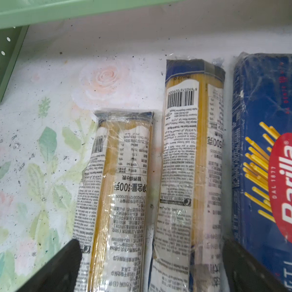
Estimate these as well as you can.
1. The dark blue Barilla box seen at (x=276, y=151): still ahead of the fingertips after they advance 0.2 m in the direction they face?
No.
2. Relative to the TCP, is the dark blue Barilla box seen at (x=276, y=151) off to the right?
Yes.
